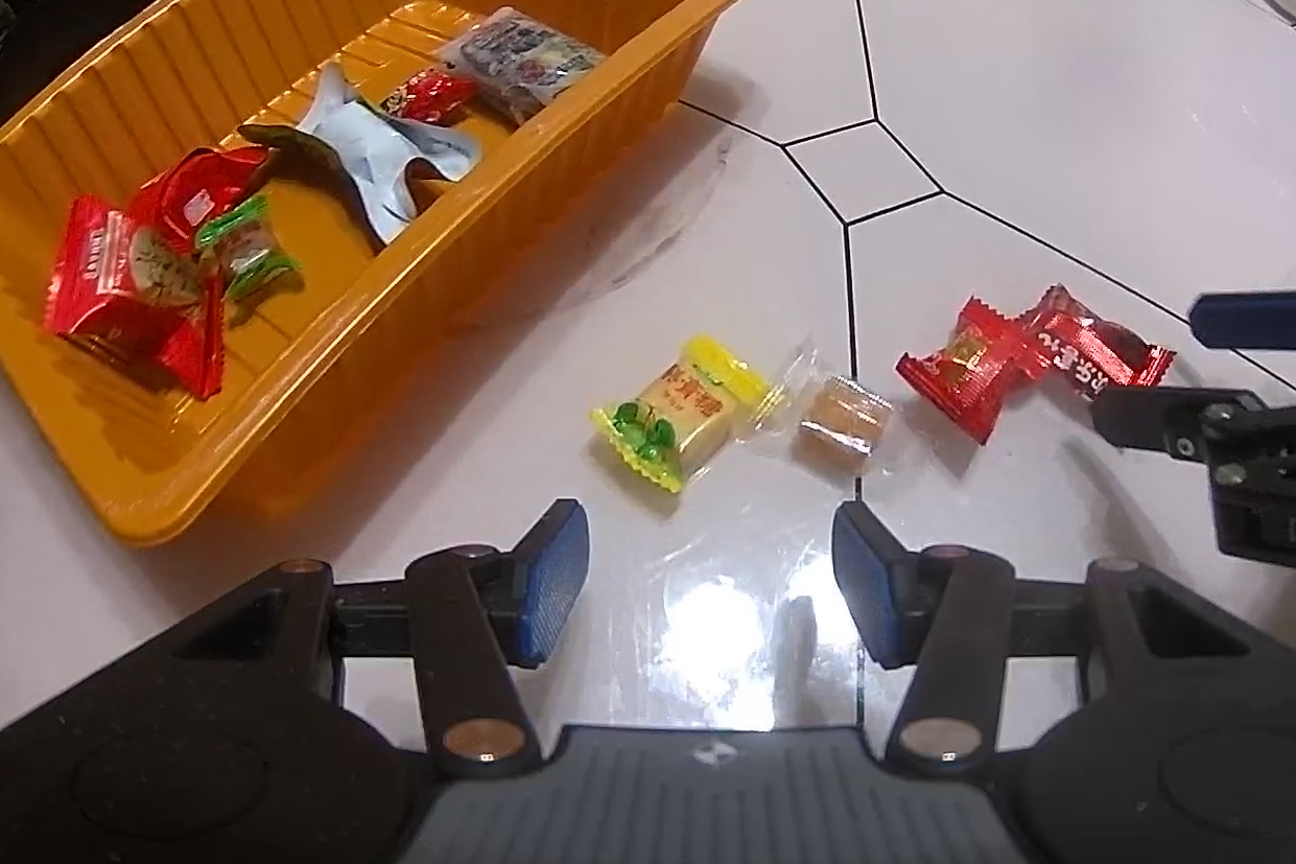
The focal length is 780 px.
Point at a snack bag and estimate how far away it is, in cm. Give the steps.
Location: (678, 422)
Opposite edges: (653, 381), (721, 446)
Size in the image = √((721 - 653)² + (446 - 381)²) = 94 px
Real size ≈ 2.5 cm
Depth = focal length × real size / size in the image = 780 × 2.5 / 94 = 20.7 cm
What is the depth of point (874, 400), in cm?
21.0
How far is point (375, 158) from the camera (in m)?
0.240
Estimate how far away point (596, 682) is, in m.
0.175
